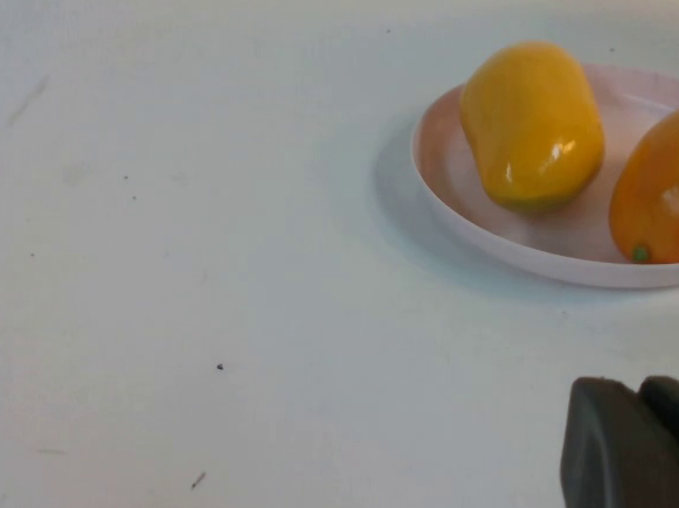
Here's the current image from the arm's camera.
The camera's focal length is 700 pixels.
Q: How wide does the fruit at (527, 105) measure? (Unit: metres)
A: That'd be about 0.056 metres.
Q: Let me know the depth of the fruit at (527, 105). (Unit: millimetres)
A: The depth is 305 millimetres.
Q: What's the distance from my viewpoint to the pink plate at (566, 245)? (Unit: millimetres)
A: It's roughly 322 millimetres from the lens.
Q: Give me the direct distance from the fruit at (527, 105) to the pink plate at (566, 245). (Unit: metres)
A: Approximately 0.065 metres.
